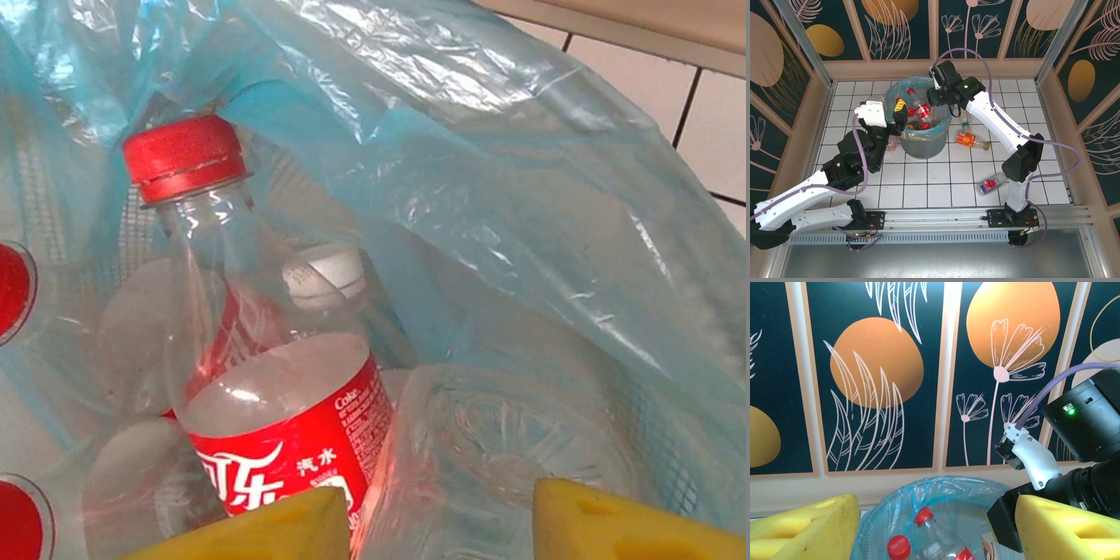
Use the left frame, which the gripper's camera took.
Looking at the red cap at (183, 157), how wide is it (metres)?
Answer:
Approx. 0.018 metres.
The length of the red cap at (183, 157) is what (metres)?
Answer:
Approx. 0.029 metres.
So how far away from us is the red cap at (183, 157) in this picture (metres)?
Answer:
Approx. 0.140 metres.
